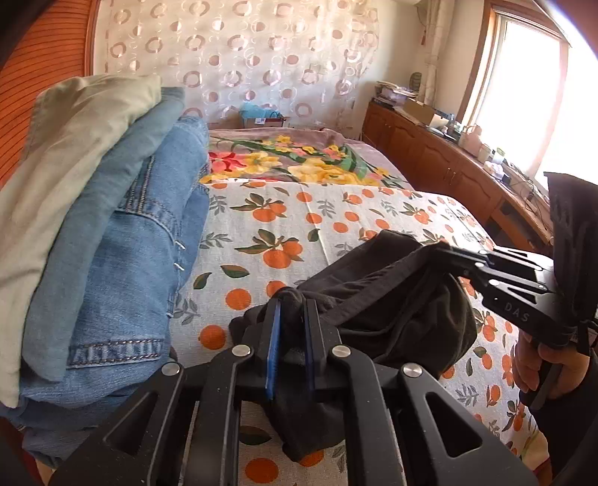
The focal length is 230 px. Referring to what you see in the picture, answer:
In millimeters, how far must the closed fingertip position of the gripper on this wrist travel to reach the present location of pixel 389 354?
84

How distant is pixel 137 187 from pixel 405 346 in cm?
21.2

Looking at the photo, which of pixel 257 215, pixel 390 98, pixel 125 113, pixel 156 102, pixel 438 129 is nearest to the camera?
pixel 125 113

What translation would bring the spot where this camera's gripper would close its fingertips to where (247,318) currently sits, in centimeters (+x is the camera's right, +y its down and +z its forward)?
(-3.3, 1.4, 3.2)

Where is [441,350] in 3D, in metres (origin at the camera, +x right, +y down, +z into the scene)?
(0.113, 0.075, 0.138)

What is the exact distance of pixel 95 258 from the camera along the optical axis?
0.269 ft

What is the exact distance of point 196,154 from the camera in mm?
174

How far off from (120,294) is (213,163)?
90.3cm

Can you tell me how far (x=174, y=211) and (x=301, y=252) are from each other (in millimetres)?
137

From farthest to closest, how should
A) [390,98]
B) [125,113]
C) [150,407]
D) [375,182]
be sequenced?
[390,98], [375,182], [125,113], [150,407]

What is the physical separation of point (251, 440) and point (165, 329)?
0.308ft

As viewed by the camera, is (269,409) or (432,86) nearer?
(269,409)

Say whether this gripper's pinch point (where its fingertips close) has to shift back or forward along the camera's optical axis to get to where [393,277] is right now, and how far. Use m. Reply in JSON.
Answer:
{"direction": "forward", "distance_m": 0.038}

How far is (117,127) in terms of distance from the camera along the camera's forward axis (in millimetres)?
90

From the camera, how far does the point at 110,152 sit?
0.302ft

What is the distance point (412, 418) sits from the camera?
0.153 feet

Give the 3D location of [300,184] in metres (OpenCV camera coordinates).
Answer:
(0.010, -0.098, 0.326)

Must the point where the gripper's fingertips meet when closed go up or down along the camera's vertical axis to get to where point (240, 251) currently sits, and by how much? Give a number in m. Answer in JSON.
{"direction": "up", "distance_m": 0.035}

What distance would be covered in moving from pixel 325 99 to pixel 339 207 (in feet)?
6.277

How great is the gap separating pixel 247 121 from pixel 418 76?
67.59 inches

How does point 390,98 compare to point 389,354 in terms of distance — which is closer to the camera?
point 389,354

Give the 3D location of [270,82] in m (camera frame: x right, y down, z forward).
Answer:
(-0.188, -1.391, 1.521)

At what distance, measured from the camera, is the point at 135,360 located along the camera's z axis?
3.03 inches

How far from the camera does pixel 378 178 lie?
1.034 meters

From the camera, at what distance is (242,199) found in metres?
0.281

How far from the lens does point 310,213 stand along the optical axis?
28.4 cm
